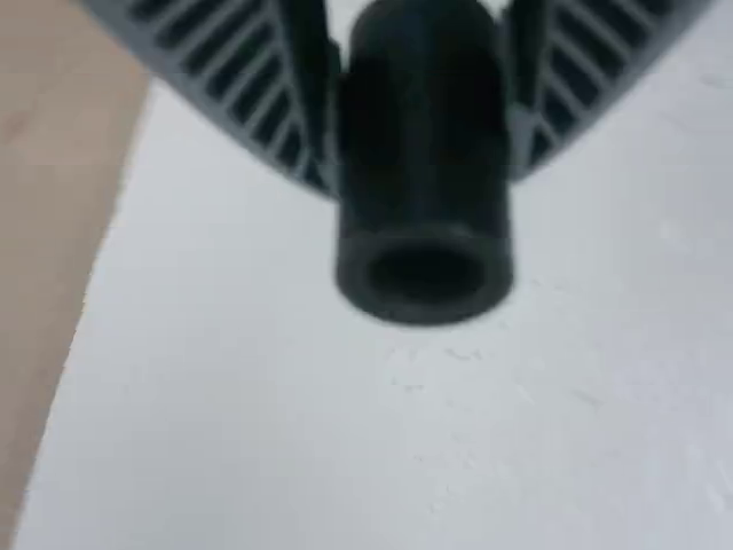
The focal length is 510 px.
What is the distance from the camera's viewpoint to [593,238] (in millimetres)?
331

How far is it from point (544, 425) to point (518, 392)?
0.086ft

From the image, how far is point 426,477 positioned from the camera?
30.4cm

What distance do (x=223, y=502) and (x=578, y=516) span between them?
21.0 cm

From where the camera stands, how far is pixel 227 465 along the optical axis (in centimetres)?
28.8

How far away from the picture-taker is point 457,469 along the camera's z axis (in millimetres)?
307

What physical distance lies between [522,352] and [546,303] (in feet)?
0.114

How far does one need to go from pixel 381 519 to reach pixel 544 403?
11.9cm

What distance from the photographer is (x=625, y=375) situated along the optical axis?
12.91 inches

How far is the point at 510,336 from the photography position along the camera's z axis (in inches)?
12.52

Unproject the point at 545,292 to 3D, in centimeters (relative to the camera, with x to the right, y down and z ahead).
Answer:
(10.5, 1.1, 32.4)

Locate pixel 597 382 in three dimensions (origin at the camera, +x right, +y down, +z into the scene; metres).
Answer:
(0.137, 0.067, 0.325)

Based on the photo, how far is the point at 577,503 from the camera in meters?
0.316

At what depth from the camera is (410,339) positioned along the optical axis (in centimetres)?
30.8

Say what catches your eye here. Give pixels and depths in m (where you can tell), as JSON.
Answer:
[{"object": "white foam sheet", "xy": [458, 435], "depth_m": 0.309}, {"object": "black sleeve", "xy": [424, 229]}]
